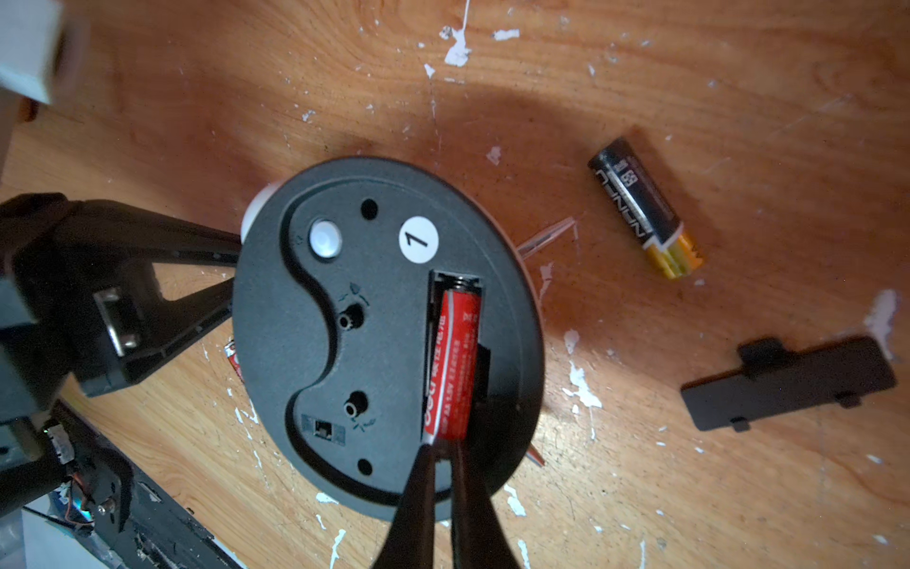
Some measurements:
How far is the black compartment cover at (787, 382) displaced sideways from the gripper fingers? Use cm.

The off-center distance of the black compartment cover from the gripper centerline is 11.7cm right.

I want to know how far the black compartment cover is from the camera. Use cm.

Relative to the camera, the black compartment cover sits at a depth of 10.9cm.

How far is the red battery from where the fingertips are? Use cm.

Measured at the fingertips, my distance to the red battery is 2.9cm.

